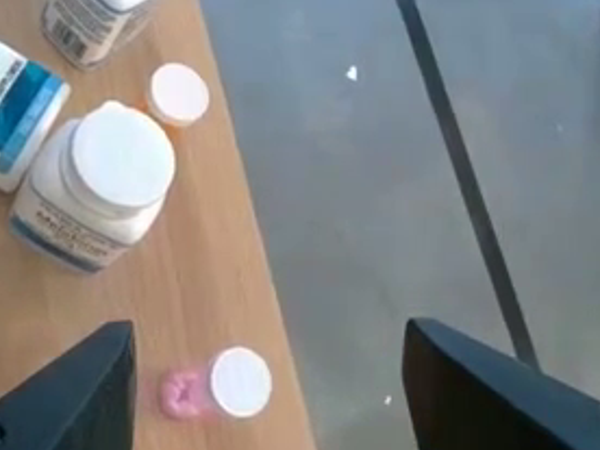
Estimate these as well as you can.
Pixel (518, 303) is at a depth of 195 cm.
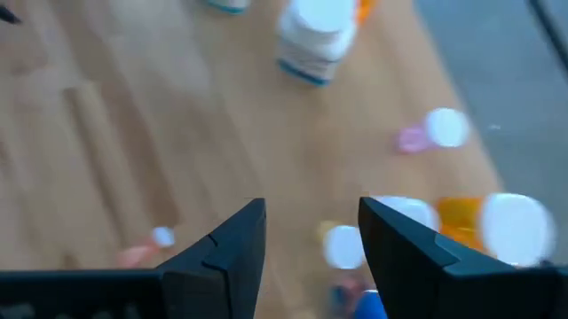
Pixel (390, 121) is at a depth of 25 cm.
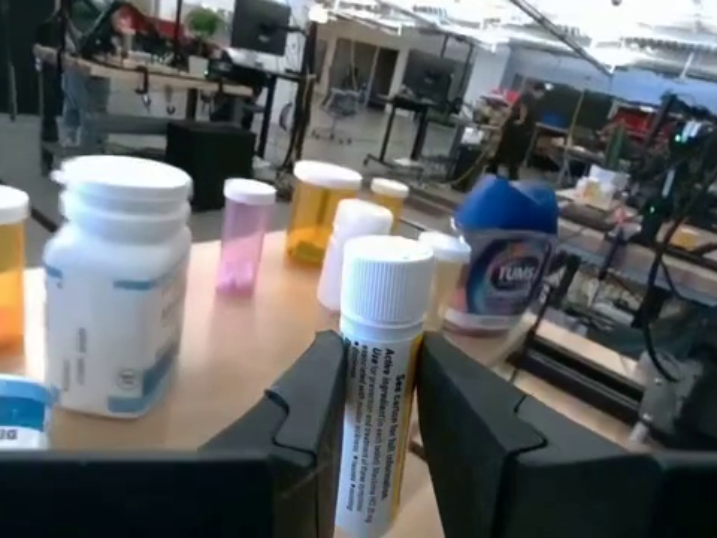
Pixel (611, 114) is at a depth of 438 cm.
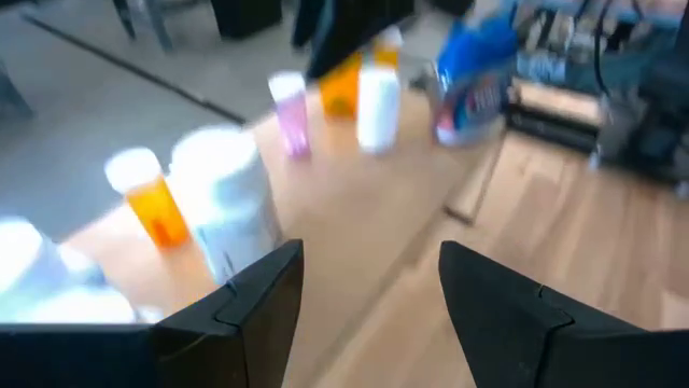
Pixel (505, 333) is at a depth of 7 cm.
